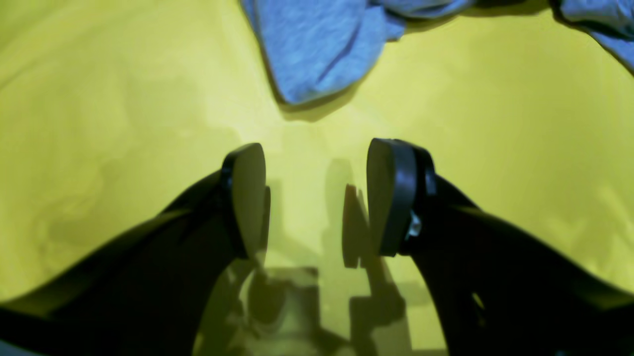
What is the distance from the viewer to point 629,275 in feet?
0.547

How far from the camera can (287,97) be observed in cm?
15.8

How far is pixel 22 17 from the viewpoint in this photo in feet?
0.517

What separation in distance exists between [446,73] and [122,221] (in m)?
0.222

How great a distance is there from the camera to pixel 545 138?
0.182 metres

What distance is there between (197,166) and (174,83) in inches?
2.17

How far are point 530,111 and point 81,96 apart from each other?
0.288 meters

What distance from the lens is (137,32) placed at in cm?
16.6

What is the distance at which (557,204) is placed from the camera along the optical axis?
17.3 centimetres

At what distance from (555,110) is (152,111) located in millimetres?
266

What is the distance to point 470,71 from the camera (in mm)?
188

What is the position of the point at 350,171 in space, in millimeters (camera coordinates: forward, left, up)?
(163, -17, 6)

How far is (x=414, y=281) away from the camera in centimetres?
15.2

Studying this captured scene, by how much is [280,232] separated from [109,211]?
0.308ft

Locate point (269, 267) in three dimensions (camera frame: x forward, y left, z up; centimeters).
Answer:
(14.9, 2.9, -4.8)

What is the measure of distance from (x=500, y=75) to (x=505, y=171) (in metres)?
0.070

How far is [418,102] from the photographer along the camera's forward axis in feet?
0.594

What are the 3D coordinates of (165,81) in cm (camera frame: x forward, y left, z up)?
(16.2, 9.5, 6.0)
